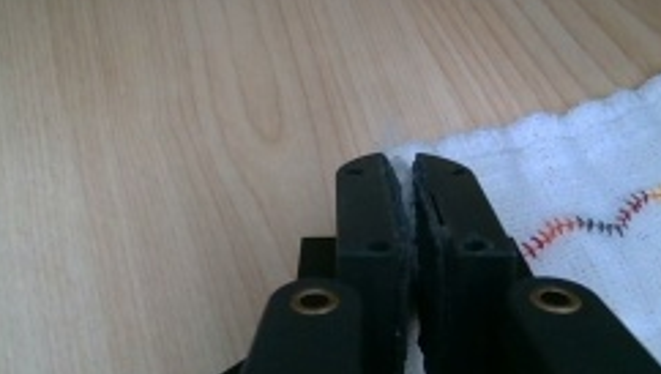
1. The surface at <39, 268> is how far from the camera? A rough figure will do.
Approx. 122mm
2. I'm trying to tell which is farther from the camera, the surface at <432, 113> or the surface at <151, 238>.
The surface at <432, 113>
3. What distance is the surface at <72, 9> from the camera at? A rough figure will do.
Approx. 149mm
4. Is the surface at <135, 137> at a shallower depth than the surface at <572, 296>? Reply YES or NO.
NO
5. What's the straight distance from the surface at <135, 137> over to the surface at <28, 17>? A rough figure will do.
Approx. 44mm
6. Give me the range from the camera to the surface at <28, 17>. A rough figure will do.
Approx. 146mm
